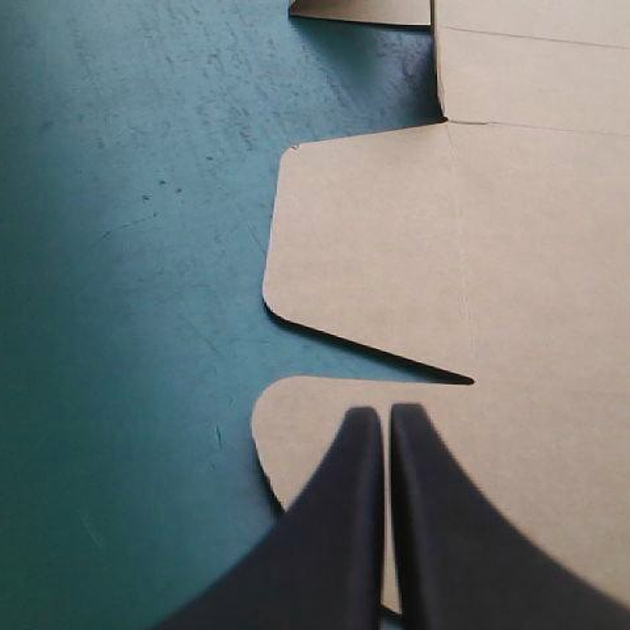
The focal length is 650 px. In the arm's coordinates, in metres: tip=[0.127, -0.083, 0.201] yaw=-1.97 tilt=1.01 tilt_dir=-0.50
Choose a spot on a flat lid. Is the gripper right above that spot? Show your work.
Flat lid: pixel (595, 330)
Where the gripper would land: (332, 606)
Offset right in the picture: about 0.126 m
Offset up in the picture: about 0.121 m
Picture right, in the arm's axes = (cos(yaw), sin(yaw)) = (cos(-1.97), sin(-1.97)) = (-0.389, -0.921)
Picture up, in the arm's axes = (-sin(yaw), cos(yaw)) = (0.921, -0.389)
Move = offset right * picture right + offset up * picture up = 0.126 * (-0.389, -0.921) + 0.121 * (0.921, -0.389) = (0.062, -0.163) m
Target = tip + move = (0.127, -0.083) + (0.062, -0.163) = (0.189, -0.246) m
Distance to move = sqrt(0.062^2 + (-0.163)^2) = 0.174 m
Lined up (within 0.02 m)? 0.174 >= 0.02, so no
